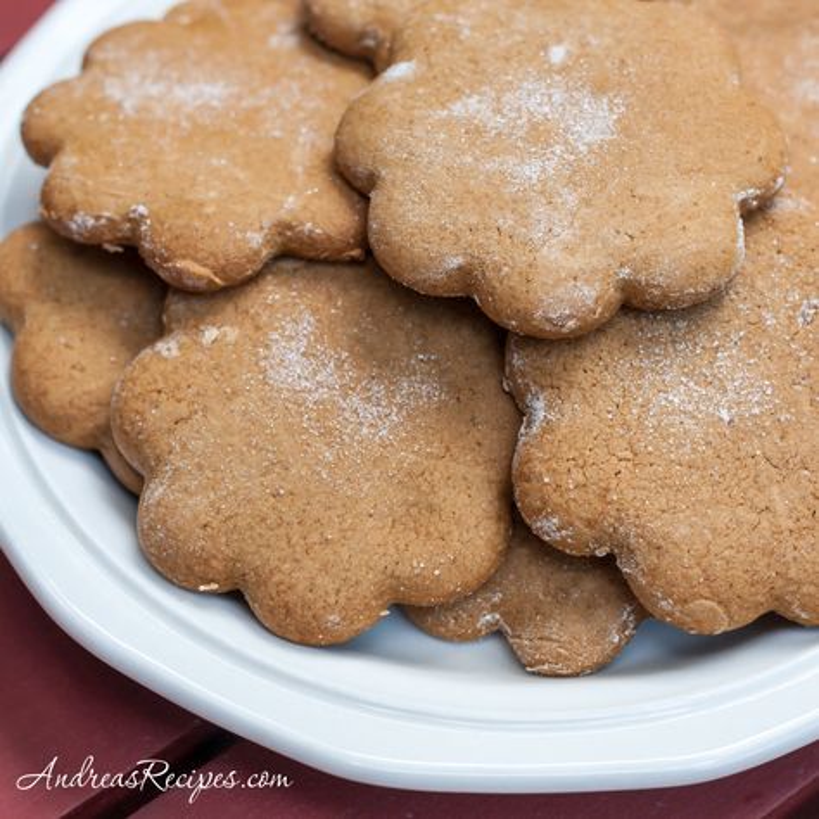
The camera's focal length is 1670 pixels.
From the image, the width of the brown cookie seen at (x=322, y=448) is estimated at 7.8 centimeters.
